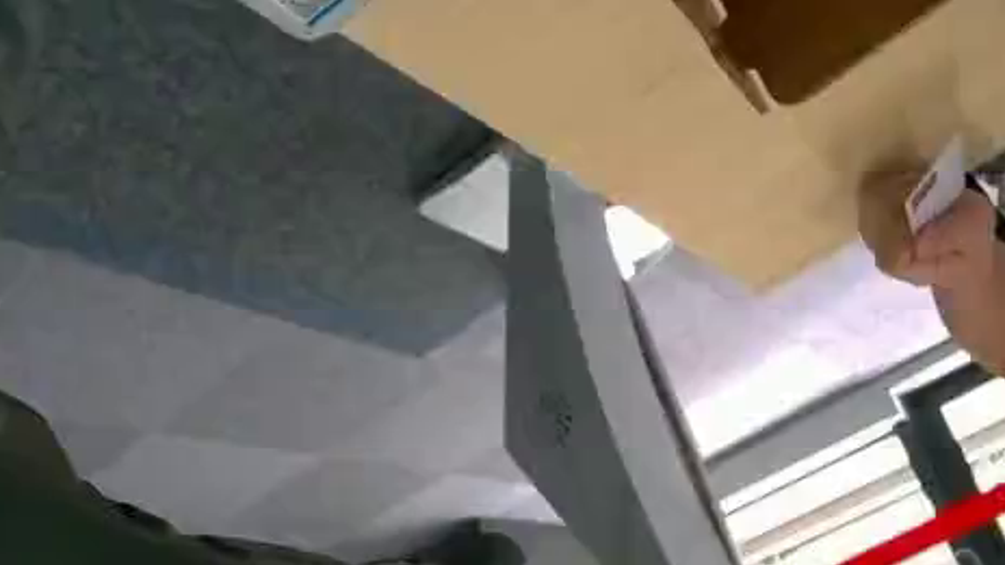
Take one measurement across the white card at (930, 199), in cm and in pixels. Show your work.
Actual size ≈ 6.5 cm
Edge pixels: (911, 227), (963, 155)
Apparent size = √((963 - 911)² + (227 - 155)²) = 89 px
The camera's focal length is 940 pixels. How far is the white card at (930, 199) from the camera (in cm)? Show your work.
Depth = focal length · actual size / apparent size = 940 · 6.5 / 89 = 68.7 cm
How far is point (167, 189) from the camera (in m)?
1.501
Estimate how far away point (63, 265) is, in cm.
157.0
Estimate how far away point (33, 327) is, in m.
1.696
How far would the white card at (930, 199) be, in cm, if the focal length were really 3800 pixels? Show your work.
Depth = focal length · actual size / apparent size = 3800 · 6.5 / 89 = 277.5 cm
